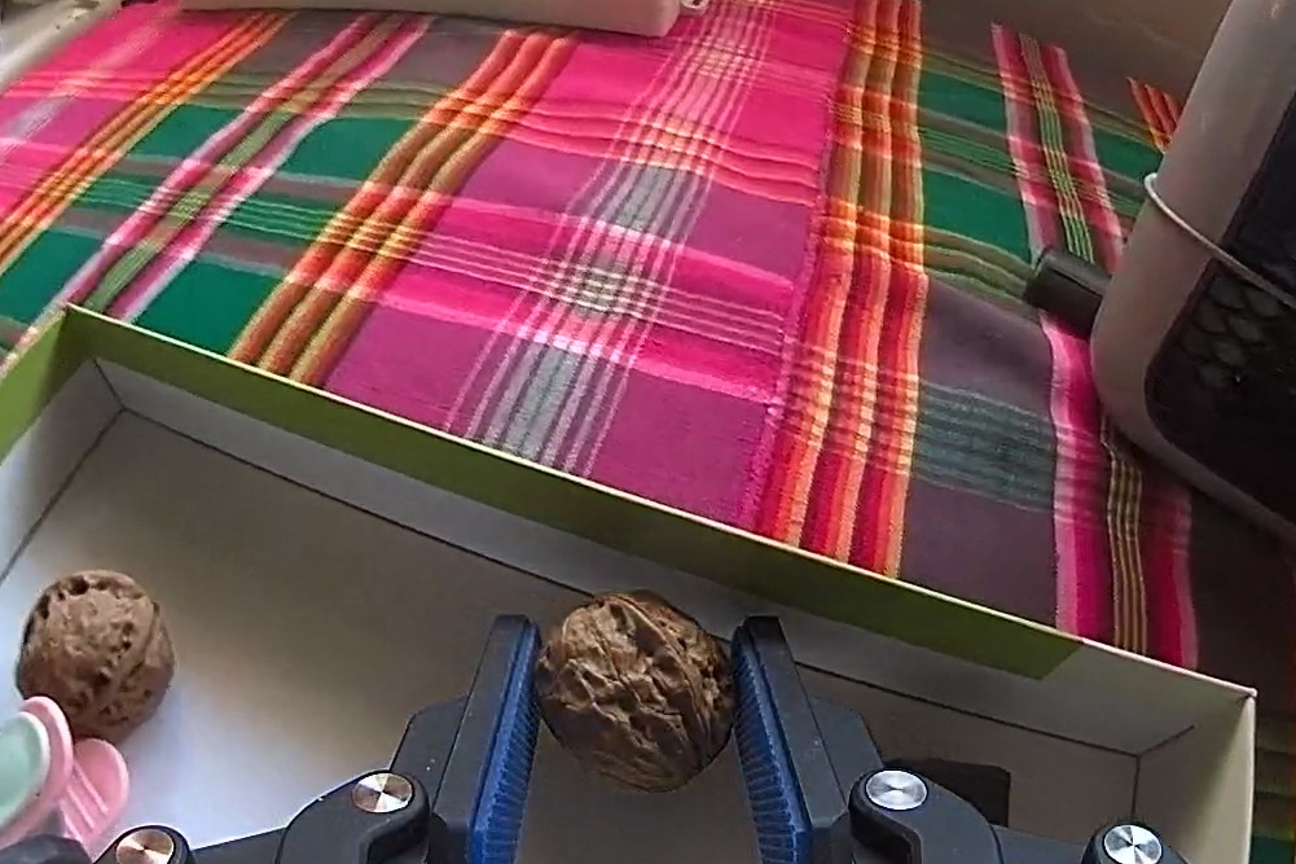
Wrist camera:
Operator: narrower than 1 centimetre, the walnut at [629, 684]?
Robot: nope
